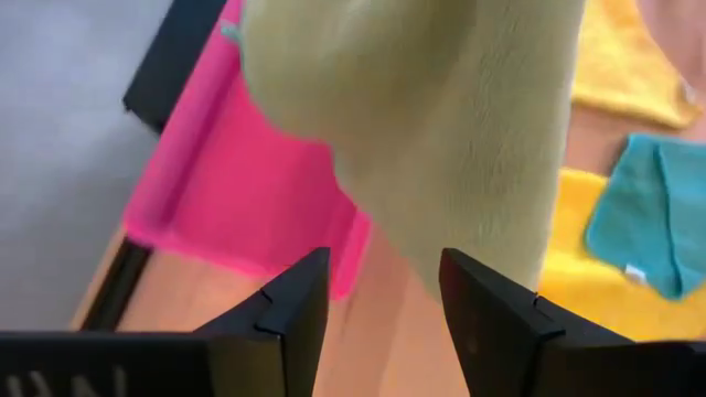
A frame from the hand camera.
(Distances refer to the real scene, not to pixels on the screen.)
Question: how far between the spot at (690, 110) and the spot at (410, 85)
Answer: approx. 48.3 cm

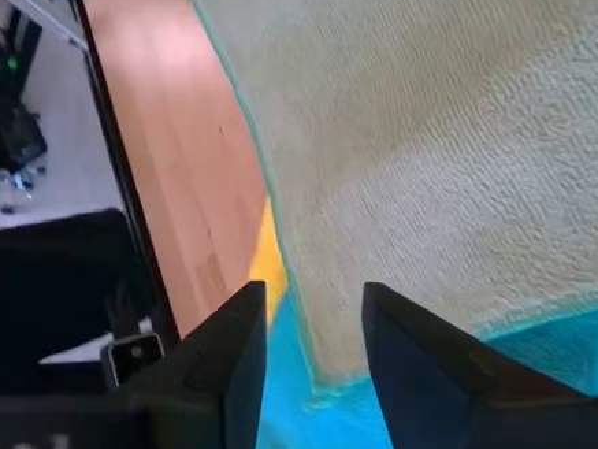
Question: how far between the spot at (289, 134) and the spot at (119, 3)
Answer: approx. 26.4 cm

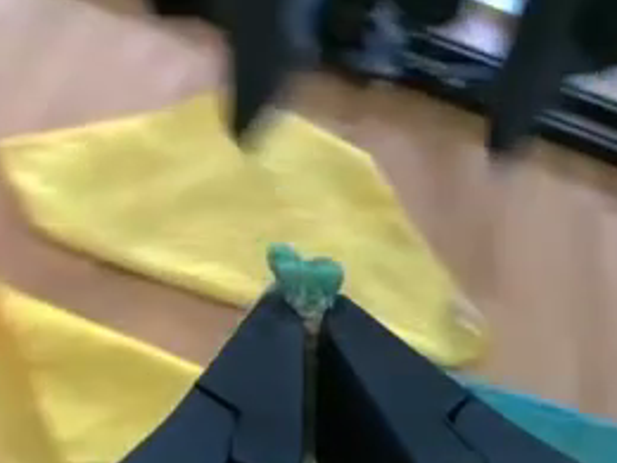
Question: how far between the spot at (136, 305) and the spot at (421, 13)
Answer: approx. 35.7 cm

